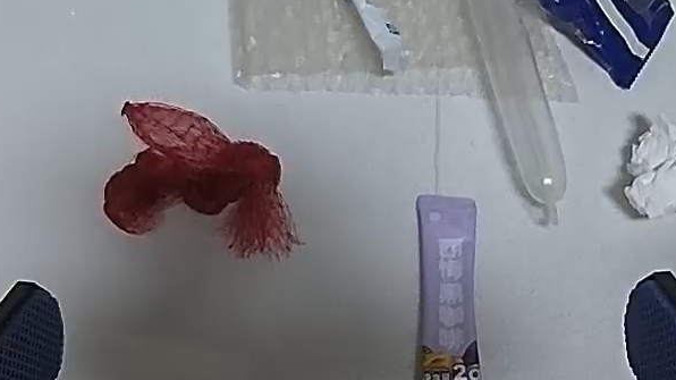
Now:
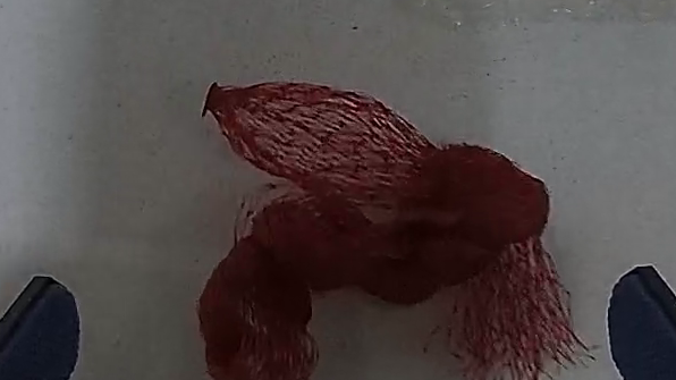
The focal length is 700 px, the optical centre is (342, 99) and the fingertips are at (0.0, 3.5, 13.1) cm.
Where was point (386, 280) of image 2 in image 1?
[199, 200]
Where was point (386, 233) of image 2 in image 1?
[199, 173]
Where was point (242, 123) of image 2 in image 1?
[138, 120]
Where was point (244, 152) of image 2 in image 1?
[137, 133]
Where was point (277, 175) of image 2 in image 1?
[153, 146]
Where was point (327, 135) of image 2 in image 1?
[180, 133]
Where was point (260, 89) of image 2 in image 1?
[148, 105]
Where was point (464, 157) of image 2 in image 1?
[243, 146]
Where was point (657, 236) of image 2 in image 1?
[362, 202]
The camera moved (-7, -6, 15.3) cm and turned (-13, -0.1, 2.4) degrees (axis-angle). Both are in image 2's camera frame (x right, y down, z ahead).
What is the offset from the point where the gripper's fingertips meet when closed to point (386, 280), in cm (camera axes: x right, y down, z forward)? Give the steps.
In image 1: (199, 200)
Lens distortion: small
Corrected for the turn = (199, 200) rotated by (13, 0.1, -2.4) degrees = (202, 46)
Disparity in y = 46 - 280 = -234 px
Pixels from centre = 46 - 99 = -53 px
Depth = (focal length * move down - pixels from centre * move ahead) / disparity = (700 * (-6) - (-53) * 15.3) / (-234) = (-4200 - (-810.9)) / (-234) = -3389.1 / (-234) = 14.5 cm
Right of the camera = (x - centre x) * depth / focal length = (386 - 342) * 14.5 / 700 = 0.9 cm
Down from the camera = (y - centre y) * depth / focal length = (280 - 99) * 14.5 / 700 = 3.7 cm
Offset = (right, down, depth) - fingertips = (0.9, 3.7, 14.5) - (0.0, 3.5, 13.1) = (0.9, 0.2, 1.4) cm
Would the fingertips close on that exact spot? maybe
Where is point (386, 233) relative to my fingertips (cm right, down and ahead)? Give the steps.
In image 1: (199, 173)
Lens distortion: small
Corrected for the turn = (199, 173) rotated by (13, 0.1, -2.4) degrees = (200, 19)
Disparity in y = 19 - 233 = -214 px
Pixels from centre = 19 - 99 = -80 px
Depth = (focal length * move down - pixels from centre * move ahead) / disparity = (700 * (-6) - (-80) * 15.3) / (-214) = (-4200 - (-1224)) / (-214) = -2976 / (-214) = 13.9 cm
Right of the camera = (x - centre x) * depth / focal length = (386 - 342) * 13.9 / 700 = 0.9 cm
Down from the camera = (y - centre y) * depth / focal length = (233 - 99) * 13.9 / 700 = 2.7 cm
Offset = (right, down, depth) - fingertips = (0.9, 2.7, 13.9) - (0.0, 3.5, 13.1) = (0.9, -0.8, 0.8) cm
Would the fingertips close on that exact spot? maybe
